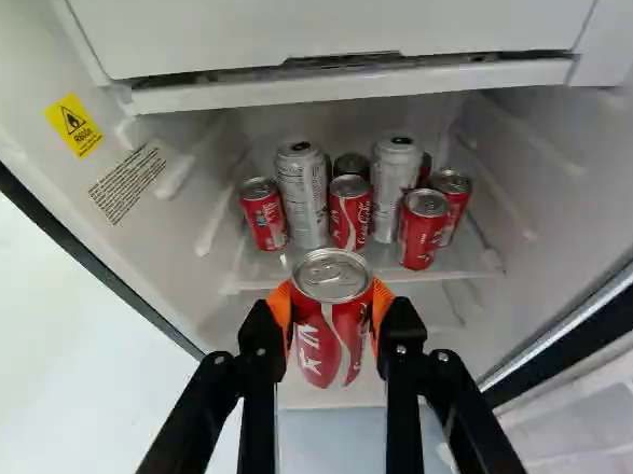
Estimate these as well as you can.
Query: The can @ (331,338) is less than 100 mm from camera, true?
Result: No.
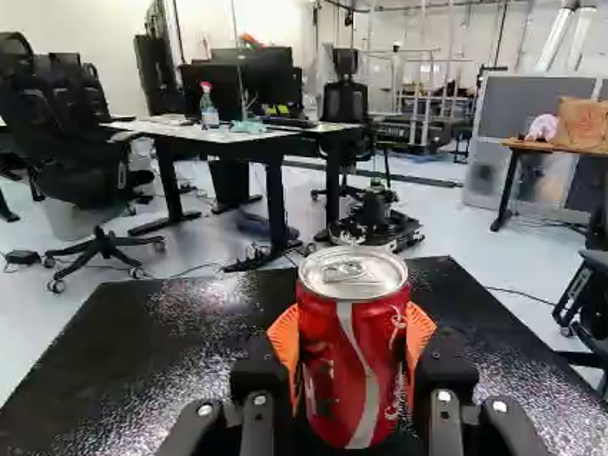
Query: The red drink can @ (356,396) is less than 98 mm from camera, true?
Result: No.
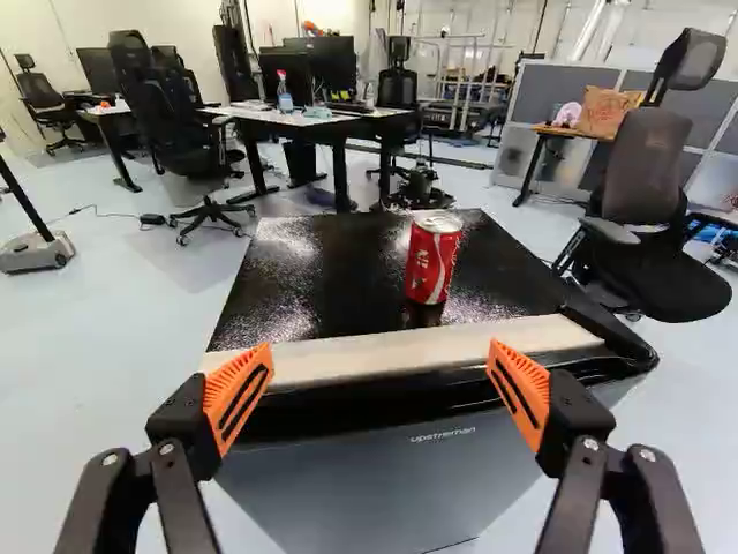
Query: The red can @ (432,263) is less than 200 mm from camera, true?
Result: No.
